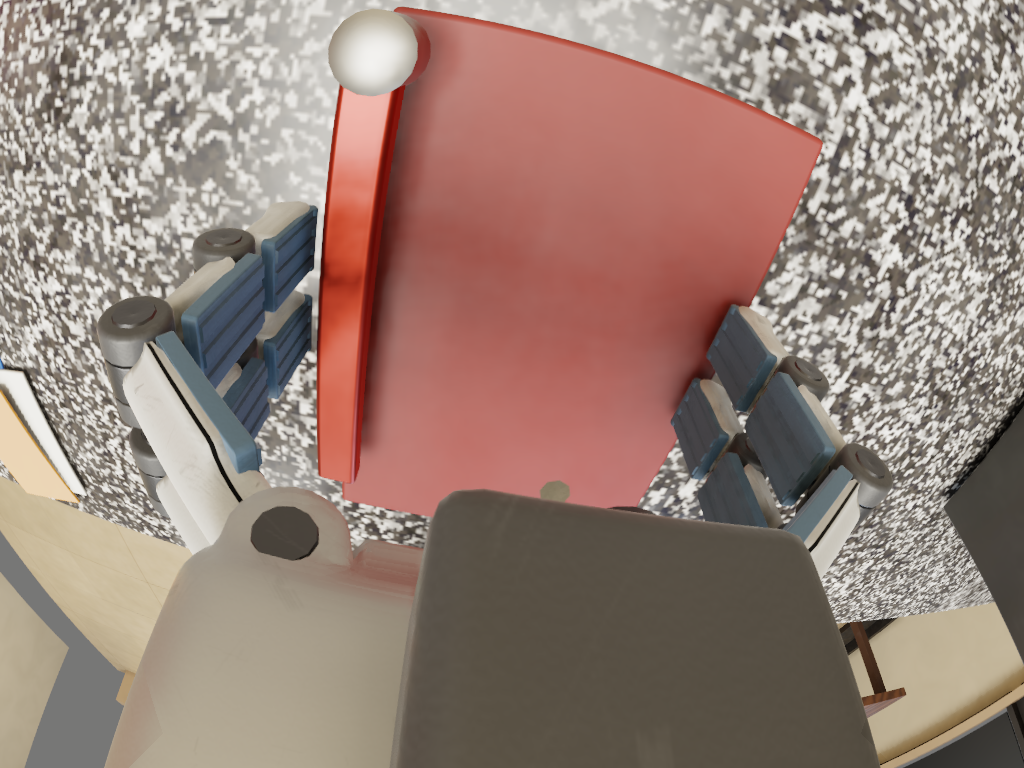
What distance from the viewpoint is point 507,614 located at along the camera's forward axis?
2.7 centimetres

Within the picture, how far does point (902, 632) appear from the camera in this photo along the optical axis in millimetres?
2224

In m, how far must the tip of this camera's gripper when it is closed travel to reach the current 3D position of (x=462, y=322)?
0.02

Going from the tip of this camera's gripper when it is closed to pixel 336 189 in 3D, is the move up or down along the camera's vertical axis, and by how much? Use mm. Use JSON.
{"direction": "up", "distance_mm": 28}

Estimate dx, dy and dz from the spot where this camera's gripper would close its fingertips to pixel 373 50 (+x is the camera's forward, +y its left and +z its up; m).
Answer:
(-0.060, 0.030, 0.051)

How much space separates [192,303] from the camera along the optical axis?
8.5 centimetres

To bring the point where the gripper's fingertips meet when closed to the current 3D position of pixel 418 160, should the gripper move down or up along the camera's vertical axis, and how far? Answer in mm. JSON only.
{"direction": "up", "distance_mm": 40}

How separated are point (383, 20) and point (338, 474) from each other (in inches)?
5.45

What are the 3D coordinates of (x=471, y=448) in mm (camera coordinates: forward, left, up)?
(184, 14, -23)

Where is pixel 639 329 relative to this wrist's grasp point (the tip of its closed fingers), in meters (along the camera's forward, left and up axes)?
(0.005, -0.038, -0.001)

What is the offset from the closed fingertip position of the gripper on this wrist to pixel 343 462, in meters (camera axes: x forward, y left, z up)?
(0.016, 0.057, -0.044)

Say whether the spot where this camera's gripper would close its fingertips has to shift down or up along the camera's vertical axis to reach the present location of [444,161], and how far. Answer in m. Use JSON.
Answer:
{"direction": "up", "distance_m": 0.039}

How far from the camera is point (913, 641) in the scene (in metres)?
2.12

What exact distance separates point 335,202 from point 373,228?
0.01 meters

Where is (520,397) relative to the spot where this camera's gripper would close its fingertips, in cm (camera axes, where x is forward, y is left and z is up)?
(2.1, -0.2, -2.2)

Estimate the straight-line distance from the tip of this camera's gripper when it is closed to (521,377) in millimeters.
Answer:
22

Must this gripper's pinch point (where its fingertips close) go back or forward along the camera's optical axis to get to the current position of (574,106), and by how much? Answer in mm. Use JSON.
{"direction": "back", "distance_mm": 34}

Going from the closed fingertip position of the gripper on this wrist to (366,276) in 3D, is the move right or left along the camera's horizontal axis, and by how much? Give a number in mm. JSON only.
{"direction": "left", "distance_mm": 38}

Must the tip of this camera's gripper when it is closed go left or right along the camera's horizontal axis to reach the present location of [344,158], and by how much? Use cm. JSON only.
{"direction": "left", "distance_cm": 3.9}
